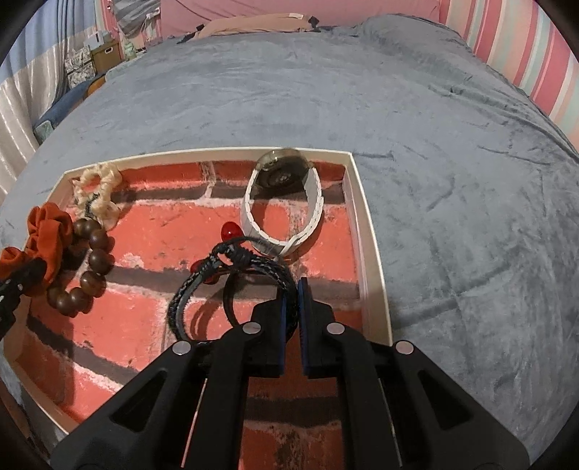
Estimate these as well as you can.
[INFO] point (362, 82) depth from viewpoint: 14.1 in
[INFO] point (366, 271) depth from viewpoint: 5.1 in
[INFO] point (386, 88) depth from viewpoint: 13.8 in
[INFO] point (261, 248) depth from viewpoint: 5.1 in
